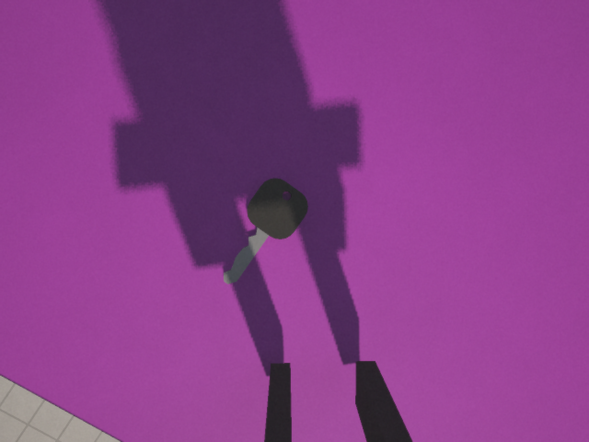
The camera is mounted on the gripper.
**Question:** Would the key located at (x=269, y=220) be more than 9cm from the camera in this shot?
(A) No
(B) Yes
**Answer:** B

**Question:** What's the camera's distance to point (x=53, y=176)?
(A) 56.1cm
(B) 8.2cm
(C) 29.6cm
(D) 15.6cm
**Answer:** D

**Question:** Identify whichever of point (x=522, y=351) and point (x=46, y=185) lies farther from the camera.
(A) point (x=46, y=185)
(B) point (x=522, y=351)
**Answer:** B

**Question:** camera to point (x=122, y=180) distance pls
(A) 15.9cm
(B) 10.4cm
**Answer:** A

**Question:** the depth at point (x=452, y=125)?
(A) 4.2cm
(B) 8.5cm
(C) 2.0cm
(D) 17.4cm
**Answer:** D

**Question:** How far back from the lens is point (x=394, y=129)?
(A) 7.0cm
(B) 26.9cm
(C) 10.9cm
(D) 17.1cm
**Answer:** D

